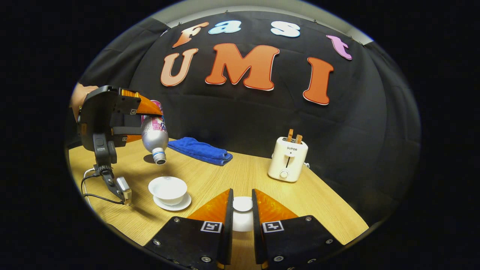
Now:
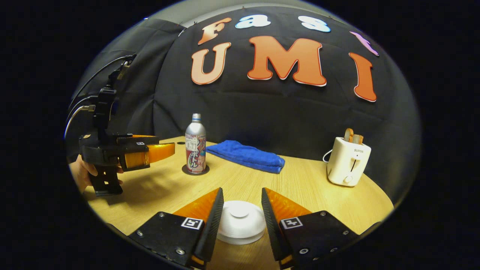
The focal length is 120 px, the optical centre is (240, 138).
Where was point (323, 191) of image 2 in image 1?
[260, 184]
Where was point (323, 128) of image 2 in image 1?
[269, 128]
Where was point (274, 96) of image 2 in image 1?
[225, 99]
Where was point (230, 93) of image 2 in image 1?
[189, 96]
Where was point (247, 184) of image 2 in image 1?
[191, 172]
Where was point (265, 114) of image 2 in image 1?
[217, 114]
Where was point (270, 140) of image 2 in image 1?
[221, 138]
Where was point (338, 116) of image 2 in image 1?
[284, 117]
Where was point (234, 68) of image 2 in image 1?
[196, 72]
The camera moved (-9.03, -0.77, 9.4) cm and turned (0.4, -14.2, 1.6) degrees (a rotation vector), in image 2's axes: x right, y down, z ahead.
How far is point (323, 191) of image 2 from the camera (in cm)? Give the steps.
In image 1: (260, 184)
Lens distortion: too large to triangulate
Depth by eye ≈ 27.5 cm
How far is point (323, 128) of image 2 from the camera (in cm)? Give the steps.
In image 1: (269, 128)
Lens distortion: too large to triangulate
Depth by eye ≈ 45.7 cm
